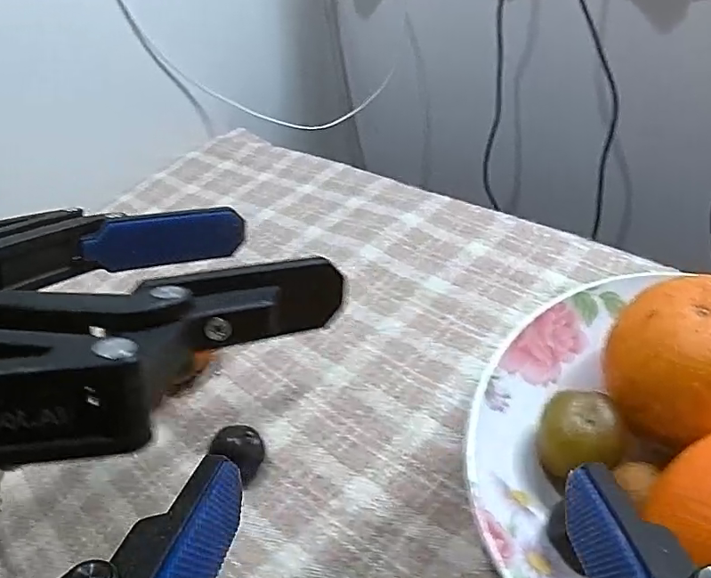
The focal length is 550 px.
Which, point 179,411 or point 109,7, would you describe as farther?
point 109,7

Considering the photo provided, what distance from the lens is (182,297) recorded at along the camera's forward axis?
0.373ft

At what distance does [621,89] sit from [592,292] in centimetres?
27.4

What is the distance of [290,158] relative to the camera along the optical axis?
442 millimetres

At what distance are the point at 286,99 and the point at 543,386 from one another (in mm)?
470

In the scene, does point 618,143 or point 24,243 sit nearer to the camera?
point 24,243

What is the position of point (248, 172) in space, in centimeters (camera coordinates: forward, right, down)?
(43.7, -8.8, -9.6)

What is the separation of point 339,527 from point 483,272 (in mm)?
160

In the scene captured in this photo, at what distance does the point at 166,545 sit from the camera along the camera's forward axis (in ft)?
0.269

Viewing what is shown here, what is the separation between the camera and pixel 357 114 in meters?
0.638

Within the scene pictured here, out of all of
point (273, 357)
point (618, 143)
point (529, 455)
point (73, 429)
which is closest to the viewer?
point (73, 429)

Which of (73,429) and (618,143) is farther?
(618,143)

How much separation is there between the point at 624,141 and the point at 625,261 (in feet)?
0.666

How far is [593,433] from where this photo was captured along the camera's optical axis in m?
0.164

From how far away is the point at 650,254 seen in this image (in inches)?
18.37

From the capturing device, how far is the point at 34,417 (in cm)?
8.3

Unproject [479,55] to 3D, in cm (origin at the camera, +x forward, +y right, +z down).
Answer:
(48.0, 11.4, -22.4)

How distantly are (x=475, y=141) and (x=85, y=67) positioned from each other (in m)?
0.382

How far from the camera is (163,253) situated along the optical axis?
0.188 metres

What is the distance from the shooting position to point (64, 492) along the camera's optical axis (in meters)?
0.224

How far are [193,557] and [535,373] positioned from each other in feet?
0.508

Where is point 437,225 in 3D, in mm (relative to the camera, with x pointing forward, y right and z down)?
(333, 50, -39)

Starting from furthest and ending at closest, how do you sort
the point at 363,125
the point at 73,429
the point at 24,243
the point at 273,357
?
the point at 363,125
the point at 273,357
the point at 24,243
the point at 73,429
